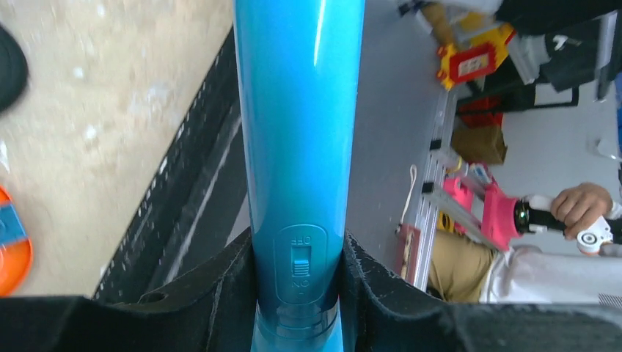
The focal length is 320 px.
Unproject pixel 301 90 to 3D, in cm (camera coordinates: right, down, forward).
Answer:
(-0.4, -2.2, 7.7)

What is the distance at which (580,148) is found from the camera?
2.143m

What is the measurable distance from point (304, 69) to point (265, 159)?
26 mm

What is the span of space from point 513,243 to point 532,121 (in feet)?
6.100

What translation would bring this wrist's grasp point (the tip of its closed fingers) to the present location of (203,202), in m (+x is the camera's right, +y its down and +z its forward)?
(-0.131, 0.005, 0.240)

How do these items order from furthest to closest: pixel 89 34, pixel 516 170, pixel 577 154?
1. pixel 516 170
2. pixel 577 154
3. pixel 89 34

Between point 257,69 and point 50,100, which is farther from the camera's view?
point 50,100

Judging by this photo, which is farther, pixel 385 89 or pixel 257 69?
pixel 385 89

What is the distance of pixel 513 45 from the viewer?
1.165 metres

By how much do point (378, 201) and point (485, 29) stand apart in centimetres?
58.0

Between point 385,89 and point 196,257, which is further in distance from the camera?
point 385,89

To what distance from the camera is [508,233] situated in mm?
843

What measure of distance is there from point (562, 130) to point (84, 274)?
112.62 inches

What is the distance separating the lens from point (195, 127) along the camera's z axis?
0.392 meters

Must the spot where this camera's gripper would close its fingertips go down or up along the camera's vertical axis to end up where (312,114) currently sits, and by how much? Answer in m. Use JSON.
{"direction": "up", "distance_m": 0.041}

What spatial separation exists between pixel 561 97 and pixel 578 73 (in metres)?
0.697

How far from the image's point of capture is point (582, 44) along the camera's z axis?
1.123m

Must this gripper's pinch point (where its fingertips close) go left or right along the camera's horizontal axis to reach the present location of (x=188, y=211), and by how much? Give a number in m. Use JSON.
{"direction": "left", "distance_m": 0.145}

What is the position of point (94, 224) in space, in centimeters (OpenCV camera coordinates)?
(-22.6, 4.6, 31.8)

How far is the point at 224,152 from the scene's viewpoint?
411 mm

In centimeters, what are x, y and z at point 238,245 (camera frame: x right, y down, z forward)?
(-2.6, 2.3, 10.8)

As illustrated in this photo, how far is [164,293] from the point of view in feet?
0.236

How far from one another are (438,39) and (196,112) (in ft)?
2.255

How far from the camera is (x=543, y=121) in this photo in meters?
2.394

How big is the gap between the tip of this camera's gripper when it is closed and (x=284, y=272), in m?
0.054

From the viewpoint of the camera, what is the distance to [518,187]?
7.553ft

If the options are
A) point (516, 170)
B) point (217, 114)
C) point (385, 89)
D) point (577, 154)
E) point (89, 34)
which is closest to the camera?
point (89, 34)
